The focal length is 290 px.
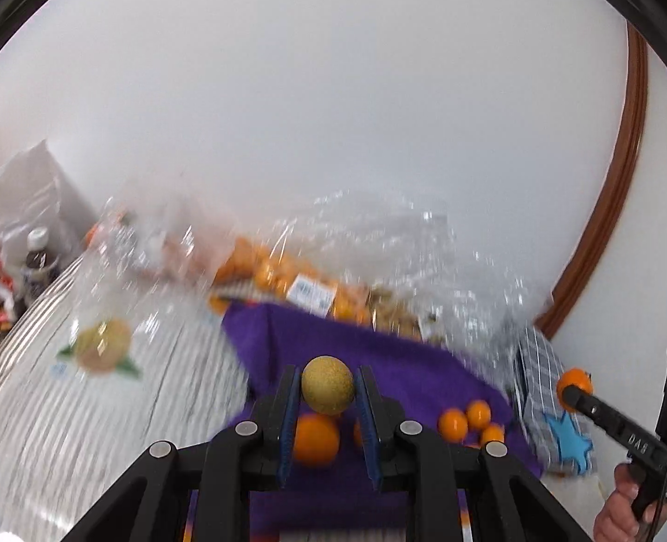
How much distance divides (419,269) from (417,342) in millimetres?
123

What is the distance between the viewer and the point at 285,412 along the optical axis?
84 mm

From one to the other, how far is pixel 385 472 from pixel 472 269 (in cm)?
37.9

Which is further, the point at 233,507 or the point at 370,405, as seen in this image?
the point at 370,405

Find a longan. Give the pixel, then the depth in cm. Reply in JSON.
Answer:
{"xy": [328, 384], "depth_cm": 10.7}

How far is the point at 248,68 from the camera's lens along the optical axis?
0.328 m

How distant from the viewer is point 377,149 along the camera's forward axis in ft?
1.361

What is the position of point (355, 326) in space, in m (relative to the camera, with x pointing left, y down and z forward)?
(-0.025, 0.064, 0.327)

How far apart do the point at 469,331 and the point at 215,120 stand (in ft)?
1.631

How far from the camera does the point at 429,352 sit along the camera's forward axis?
0.353 metres

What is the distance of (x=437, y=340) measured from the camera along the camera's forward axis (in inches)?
14.96

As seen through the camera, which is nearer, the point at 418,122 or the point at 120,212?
the point at 120,212

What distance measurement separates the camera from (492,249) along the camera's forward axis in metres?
0.528

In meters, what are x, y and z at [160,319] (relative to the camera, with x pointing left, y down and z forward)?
(0.175, 0.045, 0.249)

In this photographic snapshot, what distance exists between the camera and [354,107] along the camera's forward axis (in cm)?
38.0

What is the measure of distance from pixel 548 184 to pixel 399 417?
64.6 cm

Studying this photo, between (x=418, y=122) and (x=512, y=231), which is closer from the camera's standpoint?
(x=418, y=122)

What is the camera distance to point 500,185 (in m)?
0.466
